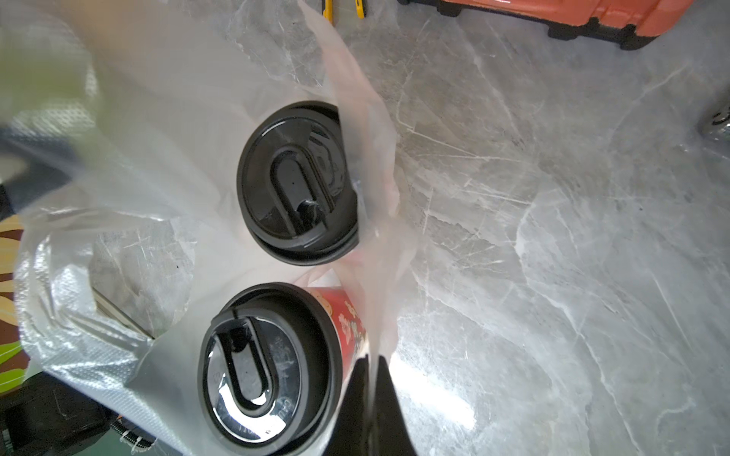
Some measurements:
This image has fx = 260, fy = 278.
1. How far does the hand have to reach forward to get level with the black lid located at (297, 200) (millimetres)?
About 62 millimetres.
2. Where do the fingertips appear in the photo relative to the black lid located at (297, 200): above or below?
The fingertips appear below the black lid located at (297, 200) in the photo.
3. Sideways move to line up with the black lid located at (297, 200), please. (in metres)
For the black lid located at (297, 200): 0.04 metres left.
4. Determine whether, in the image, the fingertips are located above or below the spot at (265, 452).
The fingertips appear above the spot at (265, 452) in the image.
